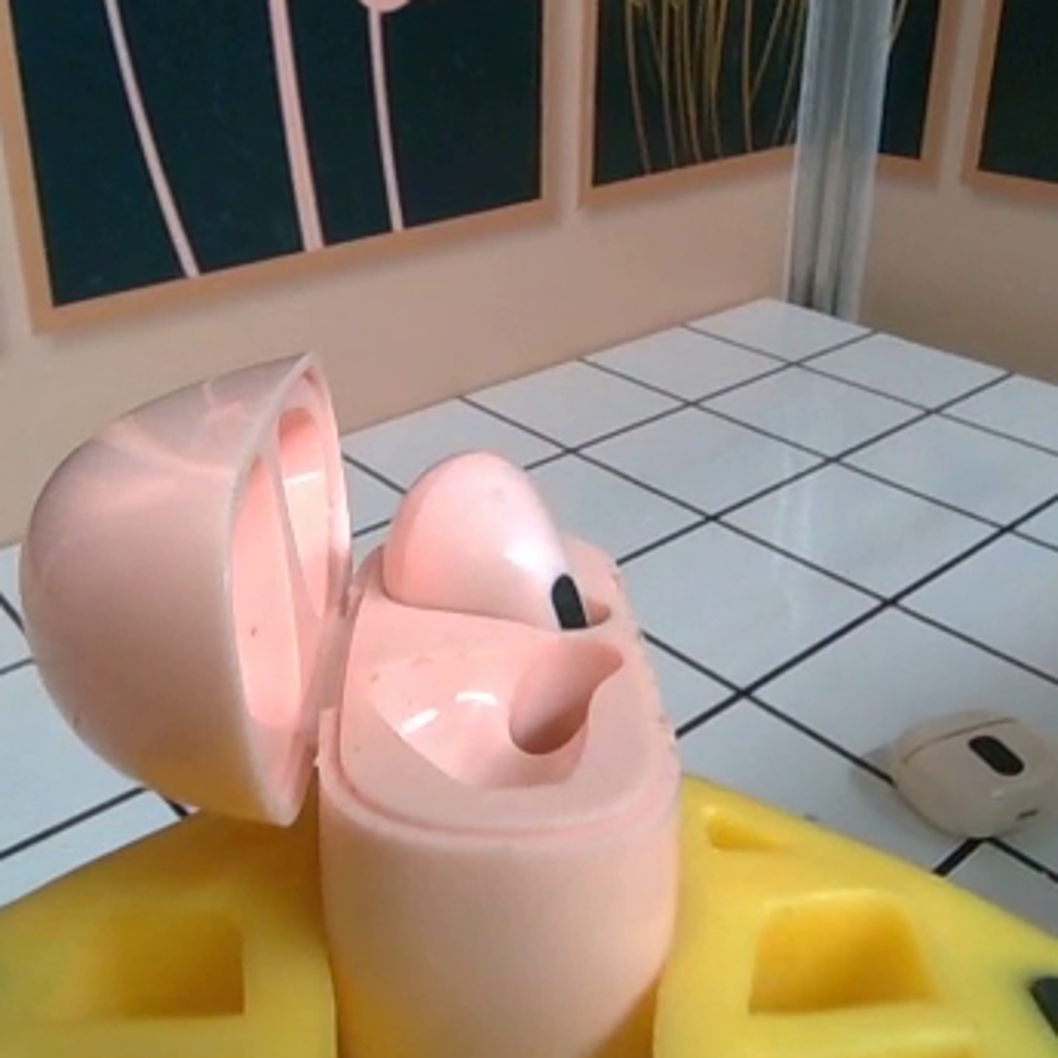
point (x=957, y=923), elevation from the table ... 0.239 meters.
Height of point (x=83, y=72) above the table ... 0.215 meters.
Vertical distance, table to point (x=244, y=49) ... 0.217 meters.
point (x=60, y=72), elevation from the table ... 0.216 meters.
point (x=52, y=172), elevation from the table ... 0.173 meters.
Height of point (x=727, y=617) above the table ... 0.000 meters.
